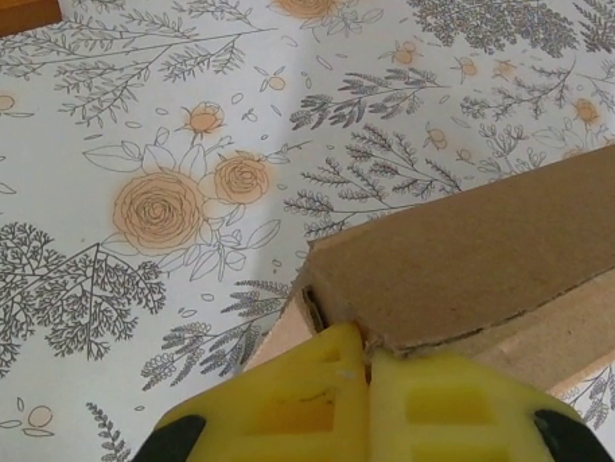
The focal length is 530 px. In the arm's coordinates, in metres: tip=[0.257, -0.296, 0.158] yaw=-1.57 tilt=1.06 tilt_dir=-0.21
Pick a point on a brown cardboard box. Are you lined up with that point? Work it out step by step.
Brown cardboard box: pixel (538, 272)
Where the gripper would land if it went straight down: (248, 434)
Offset right in the image ≈ 0.039 m
Offset up in the image ≈ 0.019 m
Image right, in the arm's axes = (cos(yaw), sin(yaw)) = (cos(-1.57), sin(-1.57)) = (0.001, -1.000)
Image up, in the arm's axes = (-sin(yaw), cos(yaw)) = (1.000, 0.001)
Move = offset right × image right + offset up × image up = 0.039 × (0.001, -1.000) + 0.019 × (1.000, 0.001) = (0.019, -0.039) m
New position = tip + move = (0.257, -0.296) + (0.019, -0.039) = (0.276, -0.335) m
Length of the move = √(0.019² + (-0.039)²) = 0.043 m
Lined up (within 0.02 m)? 0.043 ≥ 0.02, so no
